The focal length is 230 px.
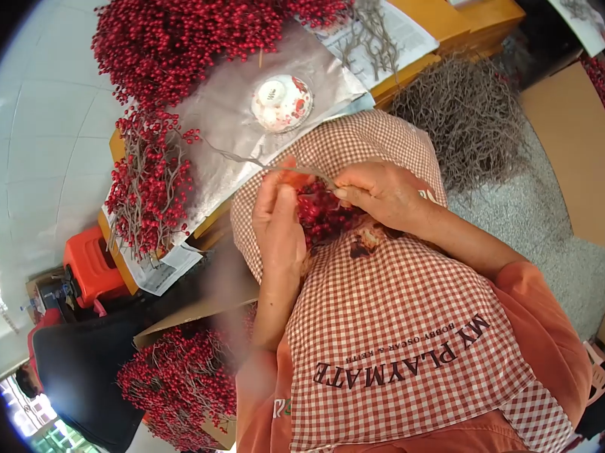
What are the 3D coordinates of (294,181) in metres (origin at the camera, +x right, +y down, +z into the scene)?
(-0.011, -0.059, 0.302)

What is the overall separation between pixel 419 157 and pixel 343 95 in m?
0.263

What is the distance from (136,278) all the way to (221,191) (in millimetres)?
731

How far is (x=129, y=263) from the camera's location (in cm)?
79.0

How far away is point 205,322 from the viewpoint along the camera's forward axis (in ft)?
2.589

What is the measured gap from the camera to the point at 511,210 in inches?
27.00

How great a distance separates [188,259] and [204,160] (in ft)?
1.435

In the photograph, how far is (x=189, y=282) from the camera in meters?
1.201

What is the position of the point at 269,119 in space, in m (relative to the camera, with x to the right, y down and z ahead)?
(-0.058, -0.183, 0.365)

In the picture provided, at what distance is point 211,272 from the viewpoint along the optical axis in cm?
114.3

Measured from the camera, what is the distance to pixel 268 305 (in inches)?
12.17

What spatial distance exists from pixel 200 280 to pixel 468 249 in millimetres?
1237

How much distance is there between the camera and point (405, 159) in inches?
19.15

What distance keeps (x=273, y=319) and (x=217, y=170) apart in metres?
0.318

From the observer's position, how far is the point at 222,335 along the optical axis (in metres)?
0.571

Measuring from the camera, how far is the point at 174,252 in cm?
72.2

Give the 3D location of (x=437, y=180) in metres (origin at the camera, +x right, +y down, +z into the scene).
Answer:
(0.339, -0.117, 0.508)

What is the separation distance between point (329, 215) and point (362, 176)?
6.12 inches
